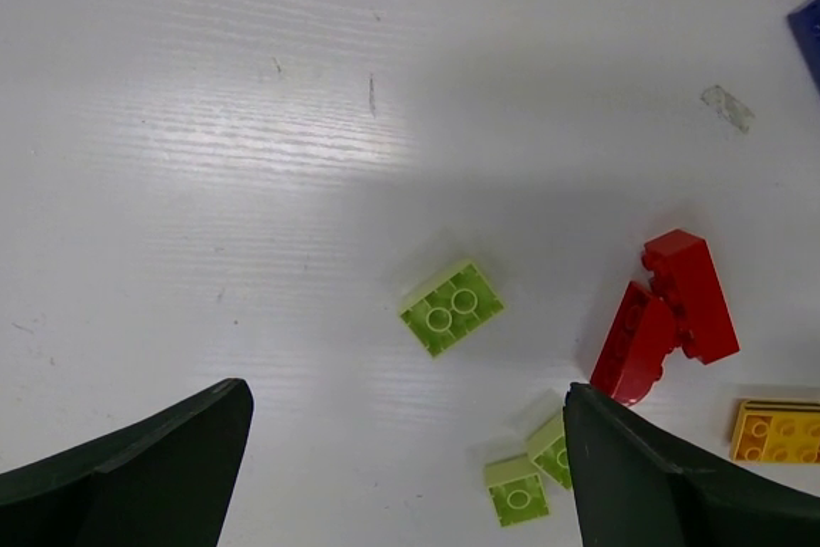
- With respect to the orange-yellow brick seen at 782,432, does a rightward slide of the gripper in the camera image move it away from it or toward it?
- toward it
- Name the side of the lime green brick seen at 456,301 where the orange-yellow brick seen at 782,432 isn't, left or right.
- left
